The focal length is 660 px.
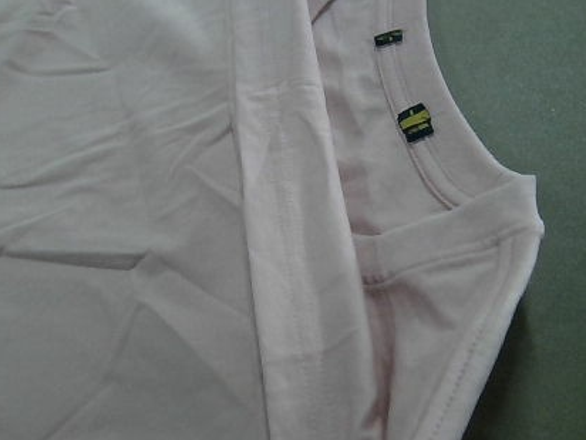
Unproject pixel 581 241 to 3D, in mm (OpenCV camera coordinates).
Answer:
(102, 8, 230)

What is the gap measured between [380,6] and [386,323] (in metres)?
0.154

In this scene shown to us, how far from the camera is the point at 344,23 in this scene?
12.03 inches

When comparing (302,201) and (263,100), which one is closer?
(302,201)

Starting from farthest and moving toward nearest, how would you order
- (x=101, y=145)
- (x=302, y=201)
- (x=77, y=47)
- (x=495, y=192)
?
(x=77, y=47) > (x=101, y=145) > (x=302, y=201) > (x=495, y=192)

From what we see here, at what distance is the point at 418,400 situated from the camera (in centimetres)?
20.6

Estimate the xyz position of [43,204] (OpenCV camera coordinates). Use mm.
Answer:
(-113, -7, 302)

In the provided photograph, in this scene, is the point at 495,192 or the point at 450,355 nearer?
the point at 450,355

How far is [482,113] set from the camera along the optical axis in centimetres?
26.4

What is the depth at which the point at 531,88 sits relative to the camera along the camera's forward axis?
0.264 m

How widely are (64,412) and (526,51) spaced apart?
234 mm

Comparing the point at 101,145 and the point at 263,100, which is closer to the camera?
the point at 263,100

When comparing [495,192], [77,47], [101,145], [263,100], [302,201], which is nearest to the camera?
[495,192]

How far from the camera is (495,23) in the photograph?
0.284 metres

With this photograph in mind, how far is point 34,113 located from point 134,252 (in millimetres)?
106

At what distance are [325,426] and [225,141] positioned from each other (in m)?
0.136

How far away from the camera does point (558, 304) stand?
22.2 centimetres

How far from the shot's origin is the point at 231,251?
26.5 centimetres

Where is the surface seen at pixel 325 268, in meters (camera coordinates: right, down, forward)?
(0.012, 0.017, 0.236)

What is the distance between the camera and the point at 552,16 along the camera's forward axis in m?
0.278

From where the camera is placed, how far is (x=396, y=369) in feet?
0.713

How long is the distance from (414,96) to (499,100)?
35 millimetres

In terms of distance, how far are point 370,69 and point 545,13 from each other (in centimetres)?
7.7
